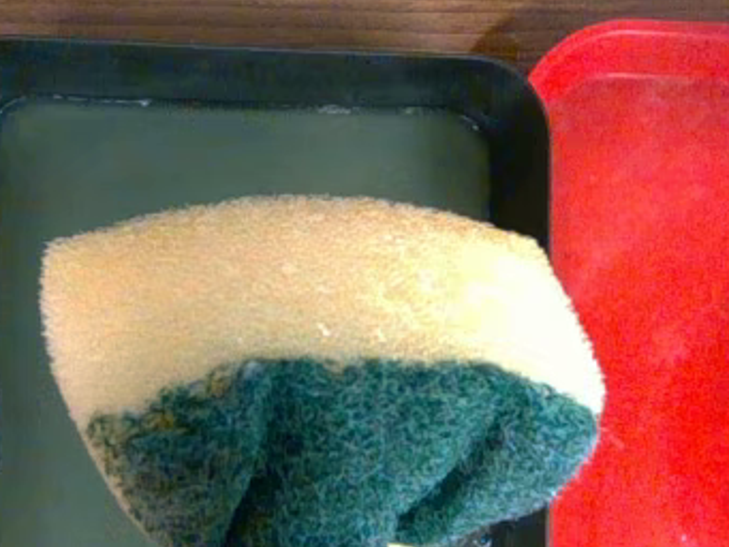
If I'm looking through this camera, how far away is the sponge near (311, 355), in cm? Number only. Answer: 6.1
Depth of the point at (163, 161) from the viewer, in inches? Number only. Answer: 9.4
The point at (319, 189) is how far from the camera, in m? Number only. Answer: 0.249
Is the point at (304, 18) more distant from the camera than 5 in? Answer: Yes
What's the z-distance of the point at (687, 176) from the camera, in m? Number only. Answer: 0.276
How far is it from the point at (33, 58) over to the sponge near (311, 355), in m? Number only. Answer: 0.190
